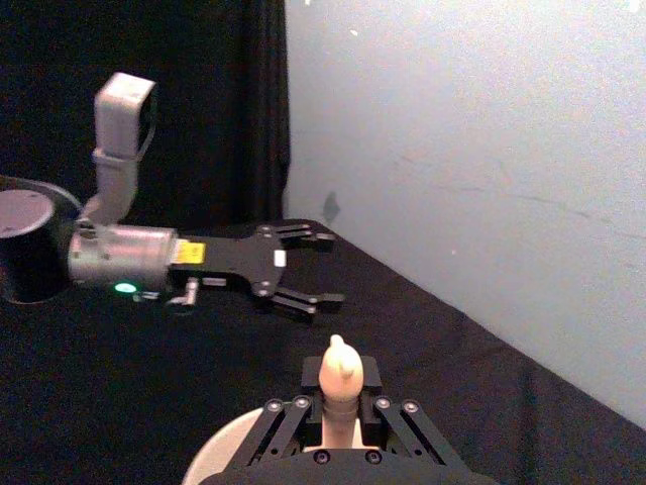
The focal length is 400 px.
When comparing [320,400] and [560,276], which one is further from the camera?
[560,276]

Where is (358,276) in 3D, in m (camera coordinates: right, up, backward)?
(0.061, -0.054, -0.635)

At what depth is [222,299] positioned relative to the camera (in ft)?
1.774

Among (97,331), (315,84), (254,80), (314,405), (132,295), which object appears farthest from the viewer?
(254,80)

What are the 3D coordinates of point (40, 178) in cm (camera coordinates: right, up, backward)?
(-55.3, 12.7, -77.8)

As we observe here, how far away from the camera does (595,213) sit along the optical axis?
384mm

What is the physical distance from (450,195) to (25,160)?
30.75 inches

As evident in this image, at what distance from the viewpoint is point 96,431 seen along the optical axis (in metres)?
0.328

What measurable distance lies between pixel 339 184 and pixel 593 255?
47.4cm

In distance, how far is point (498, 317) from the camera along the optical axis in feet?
1.646

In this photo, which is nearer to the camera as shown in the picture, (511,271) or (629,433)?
(629,433)

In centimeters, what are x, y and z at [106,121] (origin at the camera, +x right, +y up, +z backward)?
(-12.8, 7.2, -23.5)

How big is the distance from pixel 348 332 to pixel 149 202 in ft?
2.009

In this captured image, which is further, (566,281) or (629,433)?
(566,281)

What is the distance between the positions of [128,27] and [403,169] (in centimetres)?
60.5

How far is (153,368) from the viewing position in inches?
15.96

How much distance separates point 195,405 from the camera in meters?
0.363

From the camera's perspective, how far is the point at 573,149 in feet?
1.286

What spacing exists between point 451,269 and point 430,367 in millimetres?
173

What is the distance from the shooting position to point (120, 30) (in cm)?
76.1

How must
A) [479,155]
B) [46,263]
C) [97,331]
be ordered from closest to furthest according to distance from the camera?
[46,263], [97,331], [479,155]

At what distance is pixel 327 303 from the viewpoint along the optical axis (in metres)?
0.334

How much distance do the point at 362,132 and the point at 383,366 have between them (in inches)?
16.45
